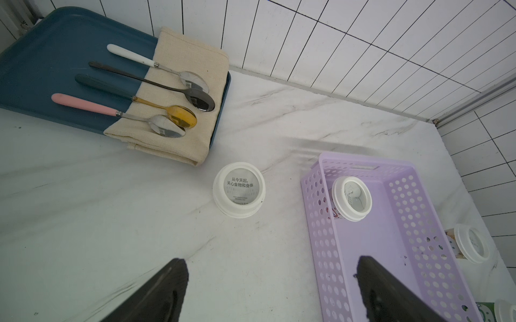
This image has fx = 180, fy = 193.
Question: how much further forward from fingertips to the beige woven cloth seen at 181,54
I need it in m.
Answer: 0.34

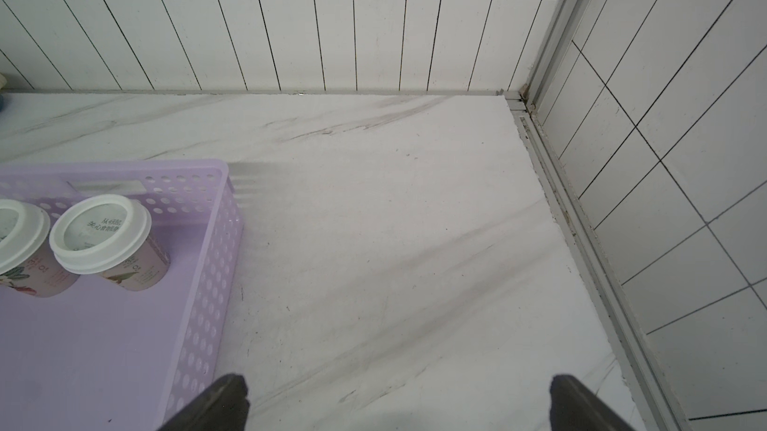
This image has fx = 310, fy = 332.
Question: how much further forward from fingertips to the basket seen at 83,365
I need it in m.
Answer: 0.13

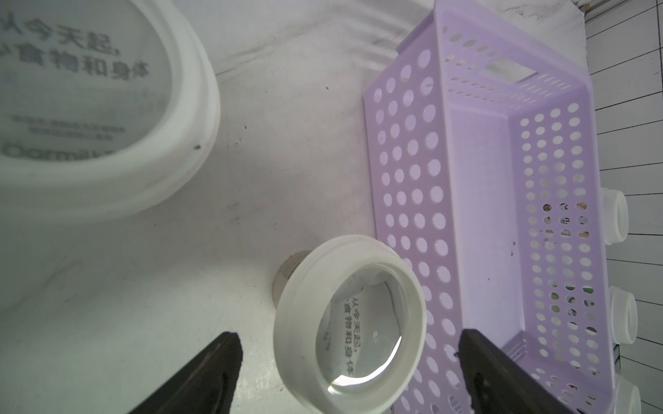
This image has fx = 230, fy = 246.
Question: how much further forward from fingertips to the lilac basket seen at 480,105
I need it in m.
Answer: 0.22

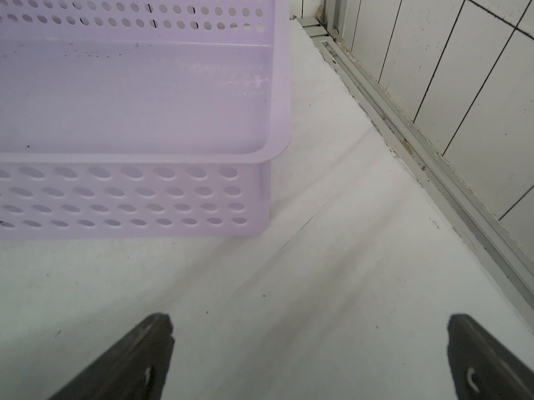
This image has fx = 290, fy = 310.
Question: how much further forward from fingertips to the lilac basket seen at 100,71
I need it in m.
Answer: 0.24

